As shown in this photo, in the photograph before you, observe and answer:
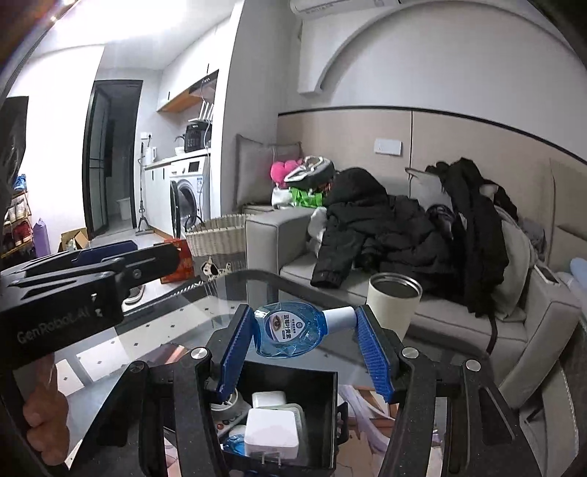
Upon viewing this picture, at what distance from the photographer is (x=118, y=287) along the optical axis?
65mm

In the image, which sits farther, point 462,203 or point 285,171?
point 285,171

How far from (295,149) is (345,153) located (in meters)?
0.365

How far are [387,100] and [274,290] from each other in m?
1.336

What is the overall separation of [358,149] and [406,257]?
2.897 ft

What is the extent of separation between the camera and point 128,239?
2.130 meters

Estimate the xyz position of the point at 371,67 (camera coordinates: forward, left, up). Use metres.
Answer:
(1.080, -0.460, 1.264)

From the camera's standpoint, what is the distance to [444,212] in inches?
27.34

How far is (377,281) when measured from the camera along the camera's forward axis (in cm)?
33.6

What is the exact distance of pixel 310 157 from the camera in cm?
139.0

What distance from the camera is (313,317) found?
0.365ft

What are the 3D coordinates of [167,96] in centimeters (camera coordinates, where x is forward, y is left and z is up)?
(187.1, 167.0, 193.8)

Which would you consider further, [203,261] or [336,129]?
[336,129]

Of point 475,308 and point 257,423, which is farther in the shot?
point 475,308

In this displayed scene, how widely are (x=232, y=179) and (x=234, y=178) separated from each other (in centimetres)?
2.3

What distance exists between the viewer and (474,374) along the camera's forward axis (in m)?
0.056

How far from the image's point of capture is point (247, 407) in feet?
0.734

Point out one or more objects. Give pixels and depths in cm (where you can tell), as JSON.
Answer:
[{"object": "white charger", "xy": [272, 433], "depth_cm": 14.4}, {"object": "small clear-blue bottle", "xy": [290, 328]}, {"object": "open black box", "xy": [294, 380], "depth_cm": 22.1}]
